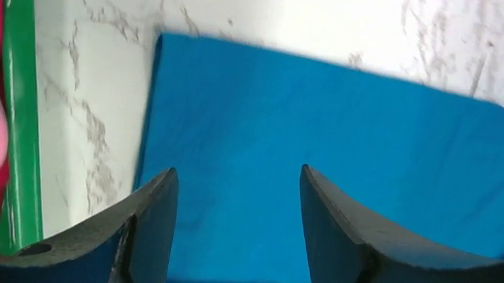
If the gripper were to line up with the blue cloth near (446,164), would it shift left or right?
Easy: right.
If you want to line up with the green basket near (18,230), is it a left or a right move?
The answer is left.
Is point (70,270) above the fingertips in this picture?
No.
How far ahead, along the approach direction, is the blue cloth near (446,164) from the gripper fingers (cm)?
13.2 centimetres forward.
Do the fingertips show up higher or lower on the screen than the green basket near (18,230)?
The fingertips are higher in the shot.
